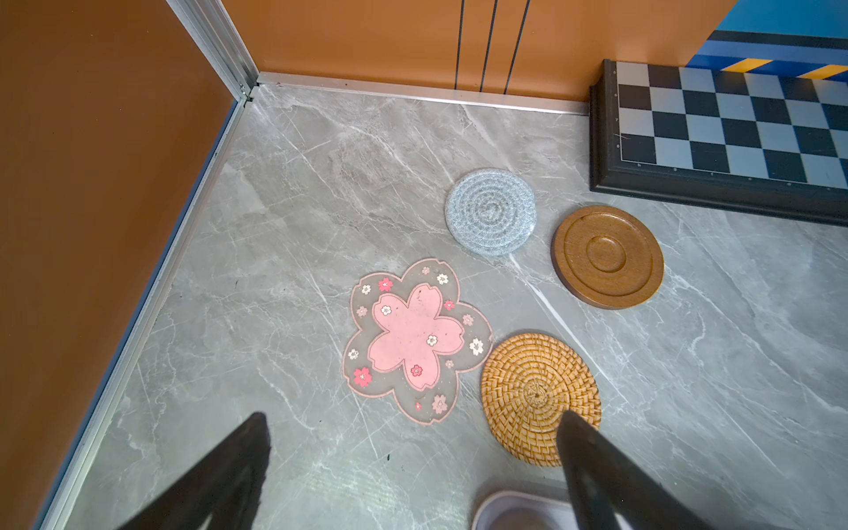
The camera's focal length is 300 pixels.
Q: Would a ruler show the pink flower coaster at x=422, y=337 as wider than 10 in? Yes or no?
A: no
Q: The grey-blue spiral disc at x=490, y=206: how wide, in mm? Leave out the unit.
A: 103
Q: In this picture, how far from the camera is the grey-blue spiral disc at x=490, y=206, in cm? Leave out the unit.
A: 34.8
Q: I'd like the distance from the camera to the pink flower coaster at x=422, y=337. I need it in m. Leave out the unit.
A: 0.307
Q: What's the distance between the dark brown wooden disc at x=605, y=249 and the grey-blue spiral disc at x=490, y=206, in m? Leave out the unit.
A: 0.131
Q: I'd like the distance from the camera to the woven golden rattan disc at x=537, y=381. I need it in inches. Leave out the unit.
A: 11.2
